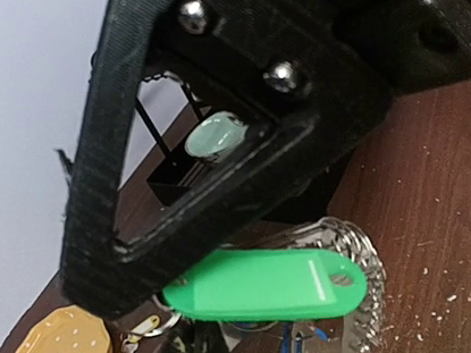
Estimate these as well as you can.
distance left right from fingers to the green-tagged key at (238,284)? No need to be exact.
That's 1cm to the right.
